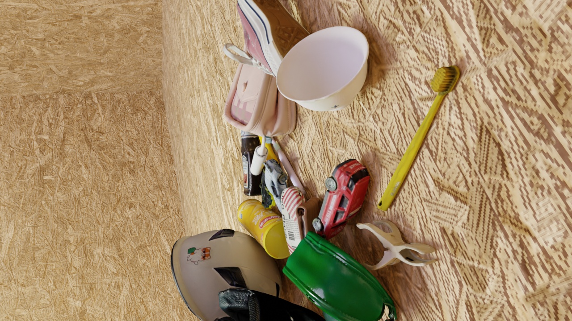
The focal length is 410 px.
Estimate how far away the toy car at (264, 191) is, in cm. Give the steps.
Opposite edges: (262, 170), (273, 207)
Physical size across the line of sight ≈ 8.0 cm
Size in pixels = √((273 - 262)² + (207 - 170)²) = 39 px
Depth = focal length × physical size / size in pixels = 410 × 8.0 / 39 = 84.1 cm
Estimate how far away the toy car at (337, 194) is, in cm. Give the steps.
Opposite edges: (353, 159), (329, 239)
Physical size across the line of sight ≈ 11.0 cm
Size in pixels = √((353 - 329)² + (239 - 159)²) = 84 px
Depth = focal length × physical size / size in pixels = 410 × 11.0 / 84 = 53.7 cm
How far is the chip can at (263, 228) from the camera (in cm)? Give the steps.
Opposite edges: (242, 202), (289, 254)
Physical size across the line of sight ≈ 14.6 cm
Size in pixels = √((289 - 242)² + (254 - 202)²) = 70 px
Depth = focal length × physical size / size in pixels = 410 × 14.6 / 70 = 85.5 cm
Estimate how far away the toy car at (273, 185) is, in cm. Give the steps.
Opposite edges: (264, 163), (281, 211)
Physical size across the line of sight ≈ 9.7 cm
Size in pixels = √((281 - 264)² + (211 - 163)²) = 51 px
Depth = focal length × physical size / size in pixels = 410 × 9.7 / 51 = 78.0 cm
